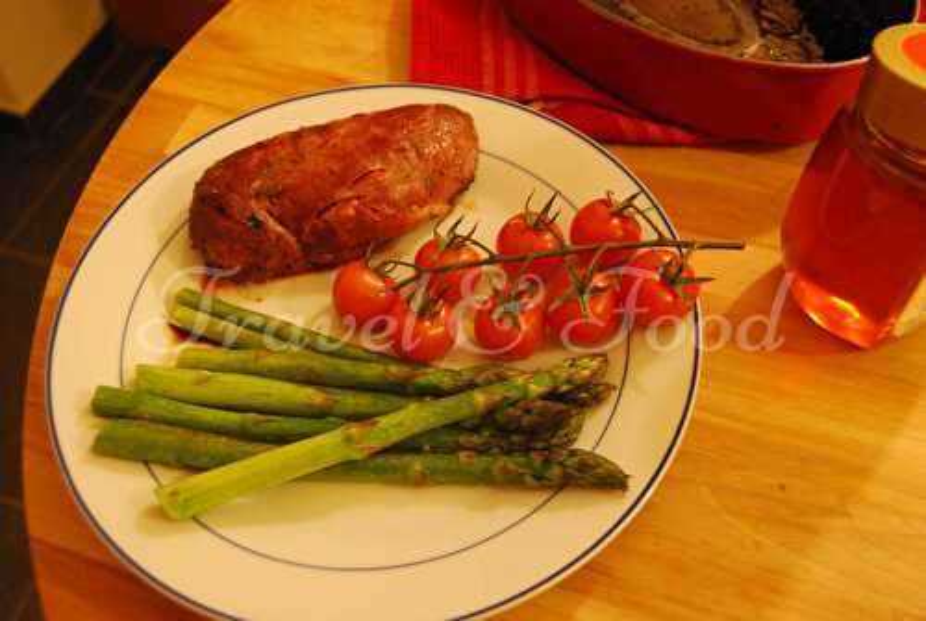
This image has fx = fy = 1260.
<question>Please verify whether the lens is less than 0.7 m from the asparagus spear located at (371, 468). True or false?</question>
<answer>True</answer>
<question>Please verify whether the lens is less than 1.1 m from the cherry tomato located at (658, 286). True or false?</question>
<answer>True</answer>
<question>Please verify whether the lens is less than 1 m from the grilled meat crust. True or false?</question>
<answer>True</answer>
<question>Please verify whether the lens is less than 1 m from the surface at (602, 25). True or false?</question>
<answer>True</answer>
